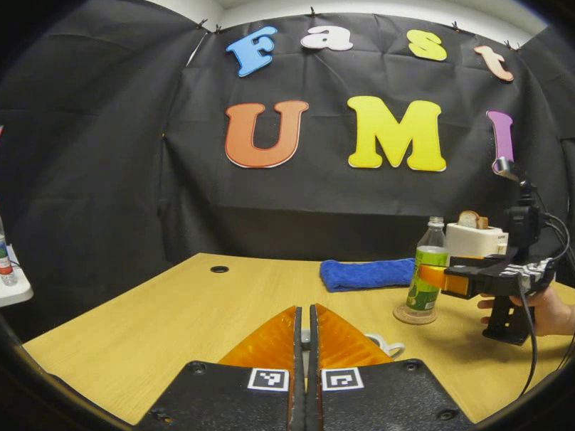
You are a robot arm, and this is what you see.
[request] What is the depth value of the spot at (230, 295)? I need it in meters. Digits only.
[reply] 0.452
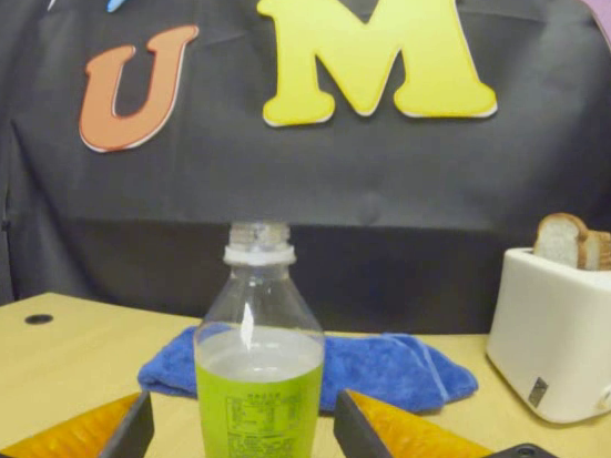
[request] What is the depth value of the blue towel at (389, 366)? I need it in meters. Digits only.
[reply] 0.377
